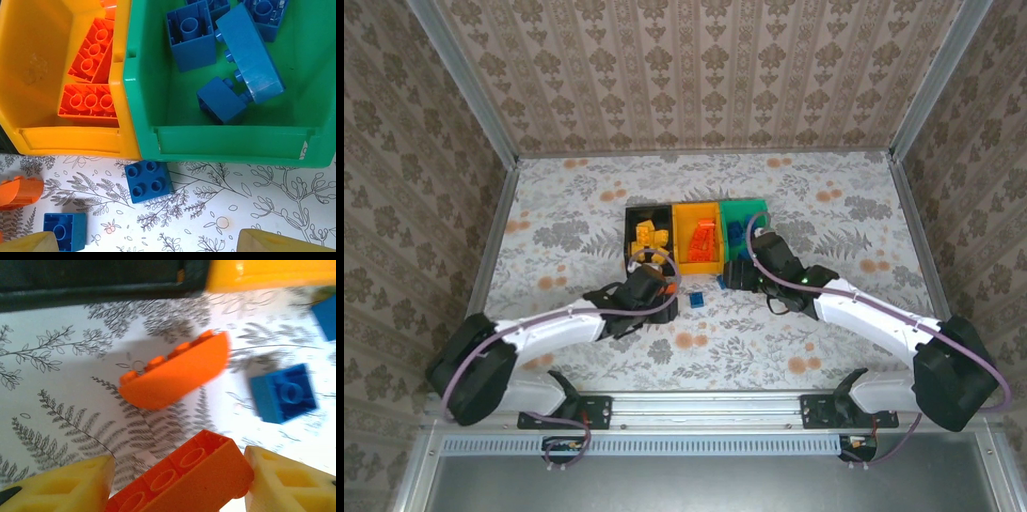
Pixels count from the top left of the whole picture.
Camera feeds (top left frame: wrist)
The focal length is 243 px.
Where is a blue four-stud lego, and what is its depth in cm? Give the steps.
Position in the image: (148, 182)
Edges: (127, 185), (169, 174)
Size in the image = sqrt((169 - 127)**2 + (185 - 174)**2) = 43 px
True size ~ 3.4 cm
Distance = focal length * true size / size in the image = 243 * 3.4 / 43 = 19.2 cm
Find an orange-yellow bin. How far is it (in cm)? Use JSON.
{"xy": [36, 81], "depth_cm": 22.8}
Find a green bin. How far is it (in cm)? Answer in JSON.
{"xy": [223, 133], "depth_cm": 15.4}
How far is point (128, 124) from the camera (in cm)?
16.7
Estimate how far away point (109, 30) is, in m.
0.237
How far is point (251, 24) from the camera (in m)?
0.155
